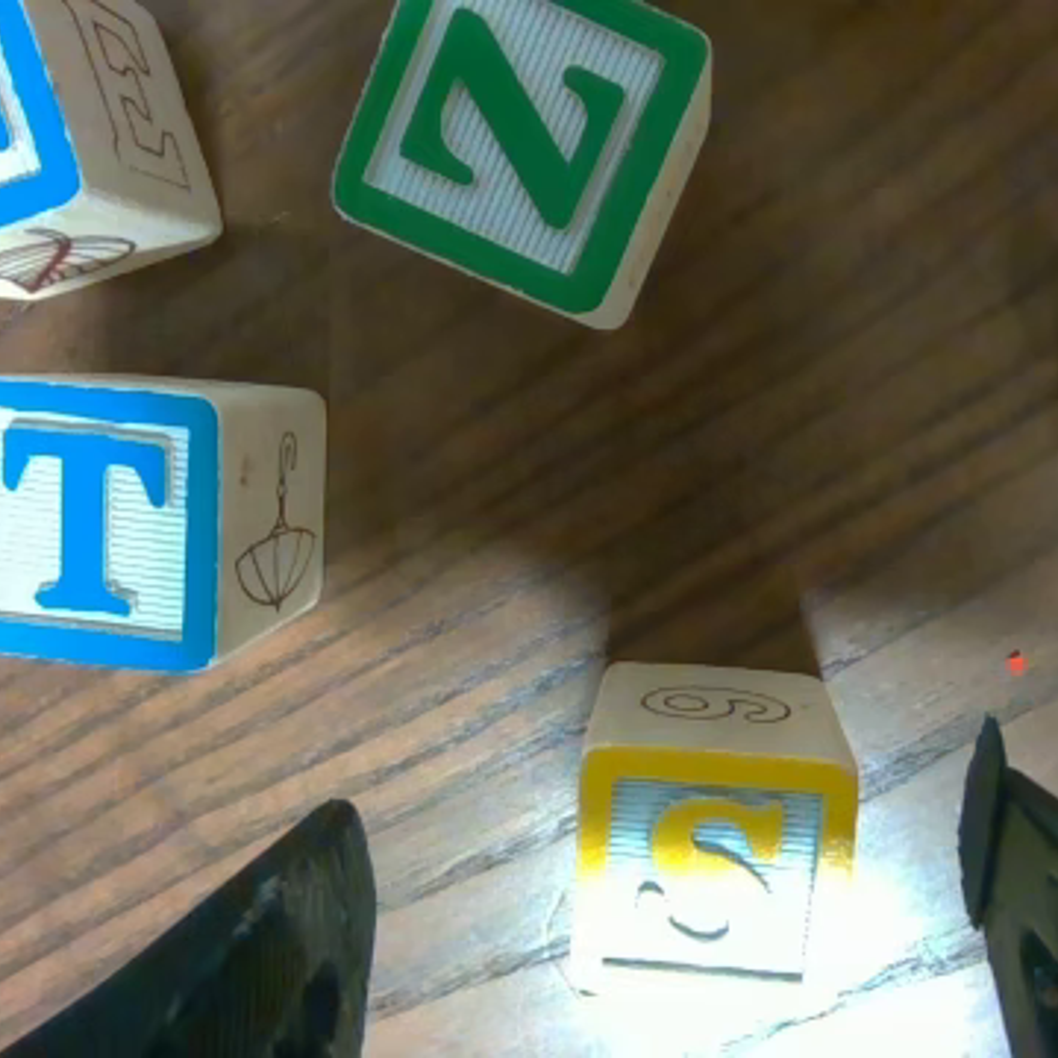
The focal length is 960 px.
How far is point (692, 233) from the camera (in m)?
0.121
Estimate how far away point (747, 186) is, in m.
0.120
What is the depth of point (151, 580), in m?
0.100
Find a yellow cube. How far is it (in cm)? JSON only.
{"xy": [721, 780], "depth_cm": 10.0}
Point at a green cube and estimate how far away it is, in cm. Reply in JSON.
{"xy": [530, 121], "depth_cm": 9.1}
